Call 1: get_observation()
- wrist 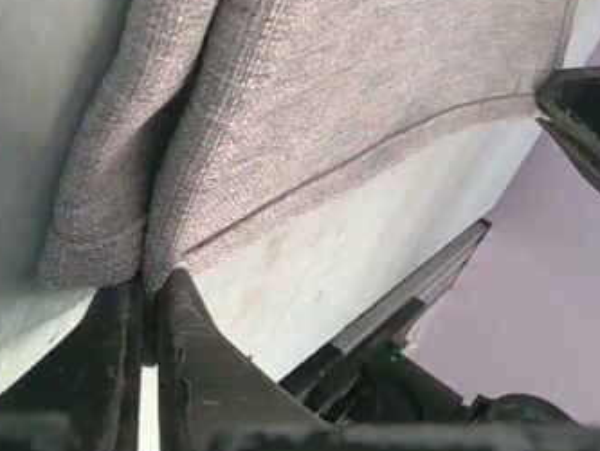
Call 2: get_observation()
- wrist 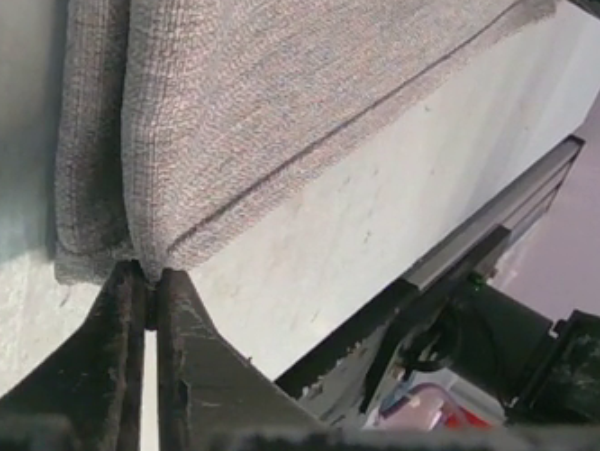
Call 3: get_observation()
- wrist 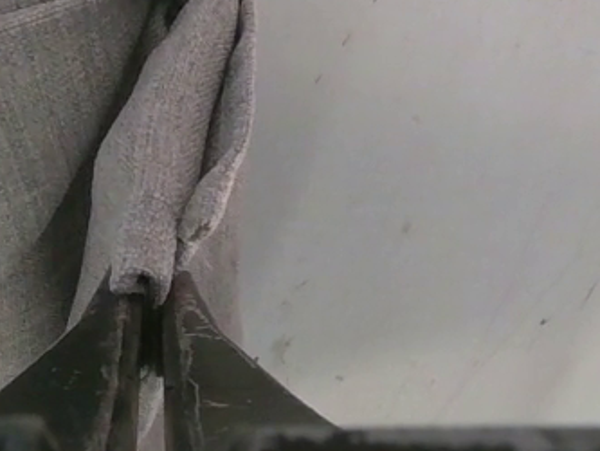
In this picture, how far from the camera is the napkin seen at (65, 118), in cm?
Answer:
16.4 centimeters
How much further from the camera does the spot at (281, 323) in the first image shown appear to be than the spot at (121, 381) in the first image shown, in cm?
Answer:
21.0 centimeters
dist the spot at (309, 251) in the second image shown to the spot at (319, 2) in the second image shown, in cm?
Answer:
13.2 centimeters
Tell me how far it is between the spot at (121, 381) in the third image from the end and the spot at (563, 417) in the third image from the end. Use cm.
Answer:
47.0 centimeters
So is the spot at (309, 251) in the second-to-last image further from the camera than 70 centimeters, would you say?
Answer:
no
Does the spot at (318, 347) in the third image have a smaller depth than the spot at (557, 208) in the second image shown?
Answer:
yes
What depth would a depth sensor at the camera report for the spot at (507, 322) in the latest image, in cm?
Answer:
45.2 centimeters
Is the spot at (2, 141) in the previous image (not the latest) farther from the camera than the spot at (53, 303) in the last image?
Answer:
no
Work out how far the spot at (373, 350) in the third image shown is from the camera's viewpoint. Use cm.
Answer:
36.5 centimeters
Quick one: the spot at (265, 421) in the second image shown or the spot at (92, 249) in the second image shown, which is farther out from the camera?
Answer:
the spot at (92, 249) in the second image shown
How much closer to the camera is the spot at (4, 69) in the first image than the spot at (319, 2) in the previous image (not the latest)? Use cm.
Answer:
7.4 centimeters
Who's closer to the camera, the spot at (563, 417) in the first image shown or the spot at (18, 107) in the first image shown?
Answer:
the spot at (18, 107) in the first image shown
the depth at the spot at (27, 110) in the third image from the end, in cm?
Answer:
9.8 centimeters
